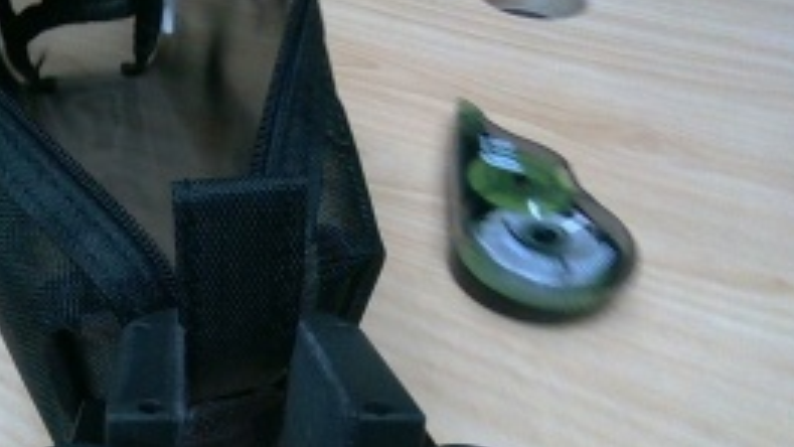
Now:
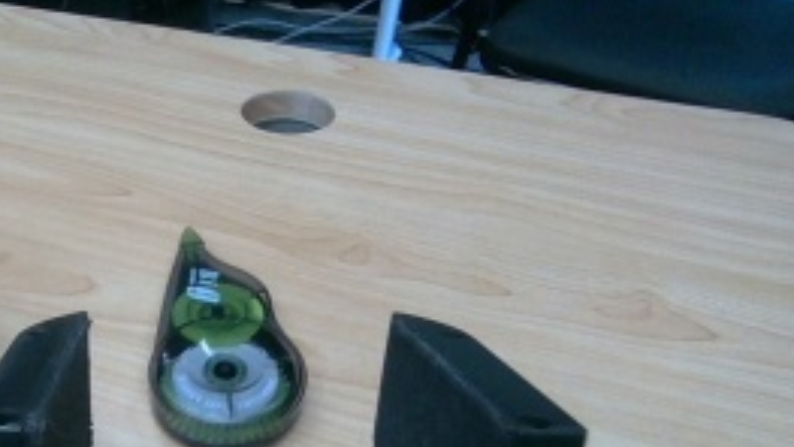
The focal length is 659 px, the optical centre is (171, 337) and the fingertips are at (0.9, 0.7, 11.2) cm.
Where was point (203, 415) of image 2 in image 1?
[532, 275]
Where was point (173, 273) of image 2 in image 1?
[451, 142]
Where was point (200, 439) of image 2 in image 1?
[526, 300]
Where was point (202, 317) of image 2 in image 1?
[504, 183]
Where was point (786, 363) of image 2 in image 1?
out of view
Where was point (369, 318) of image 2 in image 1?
[671, 206]
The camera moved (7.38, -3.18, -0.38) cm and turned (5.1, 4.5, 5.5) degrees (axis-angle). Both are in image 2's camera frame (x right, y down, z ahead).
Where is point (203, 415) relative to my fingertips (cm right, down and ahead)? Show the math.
Match in image 1: (532, 275)
Lens distortion: small
With the camera's turn undone = (532, 275) rotated by (-5.1, -4.5, -5.5) degrees = (461, 305)
Parallax in x = 461 − 203 = 258 px
Pixels from centre = 461 − 171 = 290 px
Depth = (focal length × move right − pixels from centre × move ahead) ÷ parallax = (659 × 7.38 − 290 × (-0.38)) ÷ 258 = (4863.42 − (-110.2)) ÷ 258 = 4973.62 ÷ 258 = 19.3 cm
Right of the camera = (x − centre x) × depth ÷ focal length = (203 − 171) × 19.3 ÷ 659 = 0.9 cm
Down from the camera = (y − centre y) × depth ÷ focal length = (415 − 337) × 19.3 ÷ 659 = 2.3 cm
Offset = (right, down, depth) − fingertips = (0.9, 2.3, 19.3) − (0.9, 0.7, 11.2) = (0.0, 1.6, 8.1) cm
Is that point where the fingertips would close? no
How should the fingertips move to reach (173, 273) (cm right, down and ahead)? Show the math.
Match in image 1: (451, 142)
Lens distortion: small
With the camera's turn undone = (451, 142) rotated by (-5.1, -4.5, -5.5) degrees = (370, 187)
Parallax in x = 370 − 173 = 197 px
Pixels from centre = 370 − 171 = 199 px
Depth = (focal length × move right − pixels from centre × move ahead) ÷ parallax = (659 × 7.38 − 199 × (-0.38)) ÷ 197 = (4863.42 − (-75.62)) ÷ 197 = 4939.04 ÷ 197 = 25.1 cm
Right of the camera = (x − centre x) × depth ÷ focal length = (173 − 171) × 25.1 ÷ 659 = 0.1 cm
Down from the camera = (y − centre y) × depth ÷ focal length = (273 − 337) × 25.1 ÷ 659 = -2.4 cm
Offset = (right, down, depth) − fingertips = (0.1, -2.4, 25.1) − (0.9, 0.7, 11.2) = (-0.8, -3.1, 13.9) cm
Is that point where the fingertips would close? no
